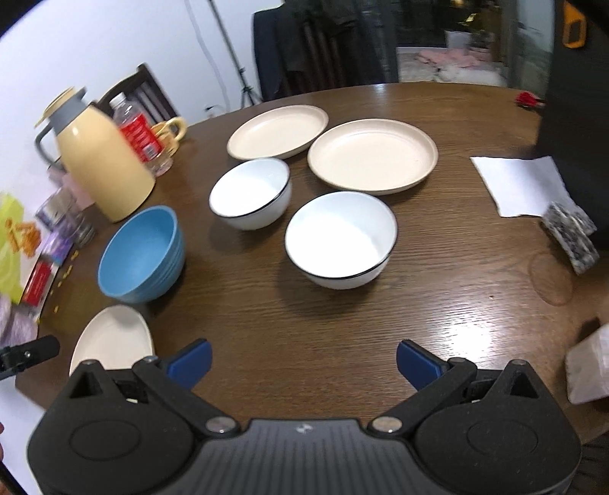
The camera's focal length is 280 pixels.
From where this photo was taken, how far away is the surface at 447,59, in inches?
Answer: 84.7 inches, roughly.
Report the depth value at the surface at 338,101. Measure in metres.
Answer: Looks like 0.569 metres.
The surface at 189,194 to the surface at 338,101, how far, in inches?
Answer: Around 15.6 inches, point to point.
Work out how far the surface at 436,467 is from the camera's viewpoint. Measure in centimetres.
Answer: I'd estimate 4.0 centimetres.
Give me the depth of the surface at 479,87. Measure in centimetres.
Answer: I'd estimate 51.8 centimetres.
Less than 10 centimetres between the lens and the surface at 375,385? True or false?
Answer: false
